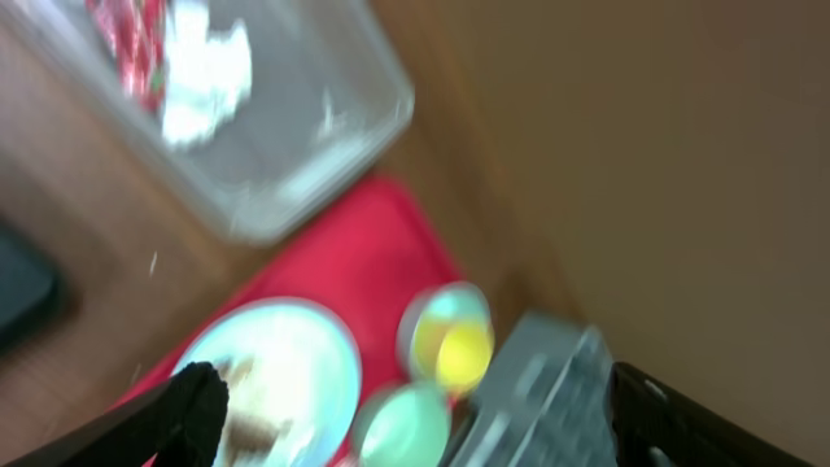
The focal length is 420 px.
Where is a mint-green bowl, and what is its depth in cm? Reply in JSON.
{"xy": [402, 422], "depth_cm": 49.6}
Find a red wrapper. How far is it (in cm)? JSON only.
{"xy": [139, 69], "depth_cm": 30.5}
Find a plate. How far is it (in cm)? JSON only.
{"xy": [287, 331], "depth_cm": 40.3}
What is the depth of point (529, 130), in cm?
52.7
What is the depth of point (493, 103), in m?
0.531
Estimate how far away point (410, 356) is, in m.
0.457
